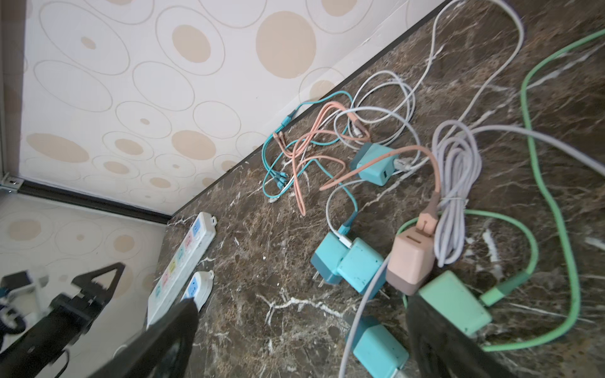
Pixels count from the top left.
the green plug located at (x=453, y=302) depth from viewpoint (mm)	171
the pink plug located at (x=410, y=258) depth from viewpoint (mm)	182
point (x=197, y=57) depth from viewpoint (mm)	373
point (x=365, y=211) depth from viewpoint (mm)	276
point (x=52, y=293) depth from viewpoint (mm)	580
